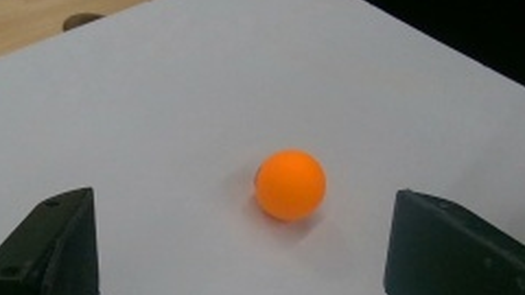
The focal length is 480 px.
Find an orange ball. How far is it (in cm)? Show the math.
Location: (289, 180)
Edges: (265, 210), (314, 160)
Size in pixels = √((314 - 265)² + (210 - 160)²) = 70 px
Real size ≈ 3.9 cm
Depth = focal length × real size / size in pixels = 480 × 3.9 / 70 = 26.7 cm
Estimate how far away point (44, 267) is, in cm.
7.4
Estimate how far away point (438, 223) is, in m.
0.09
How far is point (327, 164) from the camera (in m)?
0.32
